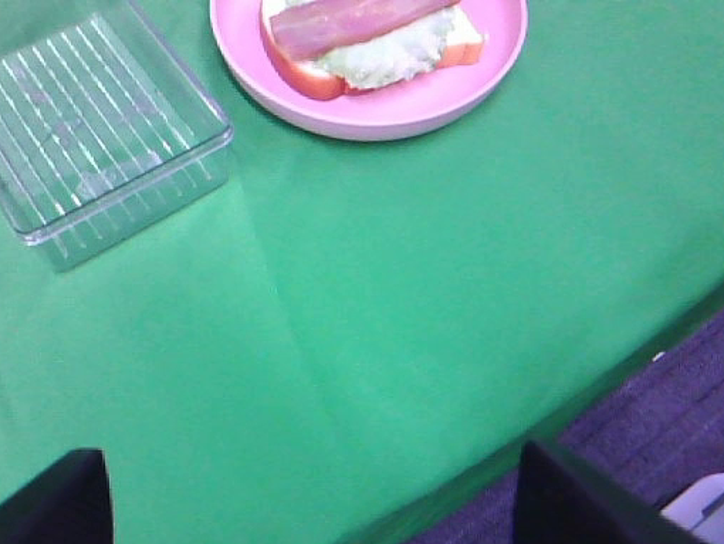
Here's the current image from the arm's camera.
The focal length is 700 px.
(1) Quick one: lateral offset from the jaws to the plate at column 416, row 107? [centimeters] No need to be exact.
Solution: Right by 8 centimeters
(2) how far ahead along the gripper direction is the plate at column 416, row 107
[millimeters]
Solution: Approx. 379 millimeters
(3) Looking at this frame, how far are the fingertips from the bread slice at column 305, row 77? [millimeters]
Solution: Approx. 383 millimeters
